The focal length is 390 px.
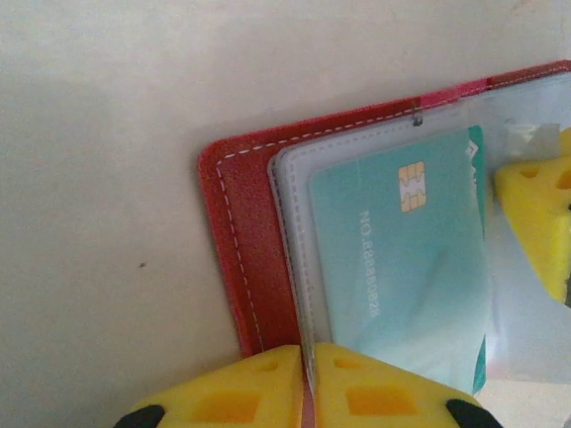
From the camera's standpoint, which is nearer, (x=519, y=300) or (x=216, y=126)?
(x=216, y=126)

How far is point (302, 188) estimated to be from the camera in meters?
0.078

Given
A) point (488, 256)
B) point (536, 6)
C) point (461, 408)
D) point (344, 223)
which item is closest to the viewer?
point (461, 408)

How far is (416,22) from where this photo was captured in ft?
0.335

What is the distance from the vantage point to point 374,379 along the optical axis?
0.232ft

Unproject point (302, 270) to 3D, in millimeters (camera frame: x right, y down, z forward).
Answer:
(4, 12, 82)

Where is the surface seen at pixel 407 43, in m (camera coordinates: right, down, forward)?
(0.032, -0.045, 0.101)

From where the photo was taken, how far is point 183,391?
2.69 inches

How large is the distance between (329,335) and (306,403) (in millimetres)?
19

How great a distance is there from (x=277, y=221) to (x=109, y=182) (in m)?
0.033

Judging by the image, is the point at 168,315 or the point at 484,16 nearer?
the point at 168,315

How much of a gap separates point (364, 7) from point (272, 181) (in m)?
0.049

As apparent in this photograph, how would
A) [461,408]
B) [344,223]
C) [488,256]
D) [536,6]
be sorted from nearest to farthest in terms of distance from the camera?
[461,408], [344,223], [488,256], [536,6]

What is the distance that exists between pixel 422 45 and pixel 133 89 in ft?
0.254

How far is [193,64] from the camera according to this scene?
0.236ft

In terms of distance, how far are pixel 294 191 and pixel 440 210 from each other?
0.043m

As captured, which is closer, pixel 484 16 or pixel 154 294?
pixel 154 294

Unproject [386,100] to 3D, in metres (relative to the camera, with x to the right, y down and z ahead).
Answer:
(0.026, -0.029, 0.100)

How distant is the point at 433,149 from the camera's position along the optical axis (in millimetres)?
93

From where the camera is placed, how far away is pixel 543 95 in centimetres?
12.7

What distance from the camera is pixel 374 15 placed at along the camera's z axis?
0.308ft

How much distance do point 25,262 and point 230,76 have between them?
48mm

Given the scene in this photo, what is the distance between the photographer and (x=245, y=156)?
3.02 inches
